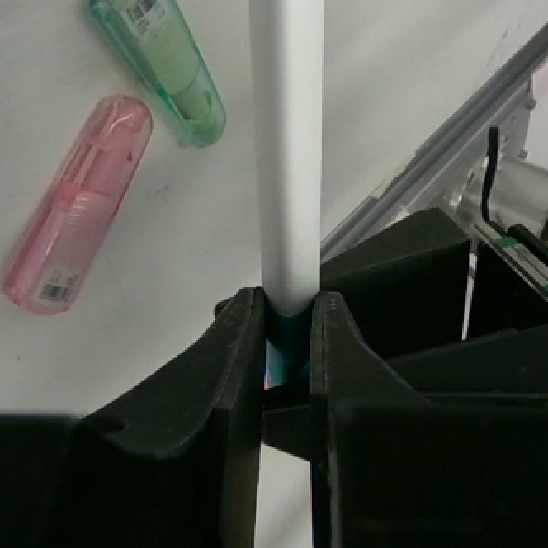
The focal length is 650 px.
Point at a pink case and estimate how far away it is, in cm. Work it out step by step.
Location: (80, 203)
Edges: (28, 308), (131, 96)
Apparent size = √((131 − 28)² + (308 − 96)²) = 236 px
Physical size ≈ 8.4 cm
Depth = focal length × physical size / apparent size = 650 × 8.4 / 236 = 23.1 cm
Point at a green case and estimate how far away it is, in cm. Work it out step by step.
Location: (157, 50)
Edges: (131, 67), (192, 37)
Apparent size = √((192 − 131)² + (67 − 37)²) = 68 px
Physical size ≈ 2.6 cm
Depth = focal length × physical size / apparent size = 650 × 2.6 / 68 = 24.9 cm
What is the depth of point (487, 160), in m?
0.529
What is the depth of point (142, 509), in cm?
5.2
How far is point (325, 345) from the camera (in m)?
0.106
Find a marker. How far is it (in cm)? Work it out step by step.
Location: (286, 75)
Edges: (255, 106), (322, 106)
Apparent size = 322 − 255 = 67 px
Physical size ≈ 1.2 cm
Depth = focal length × physical size / apparent size = 650 × 1.2 / 67 = 11.6 cm
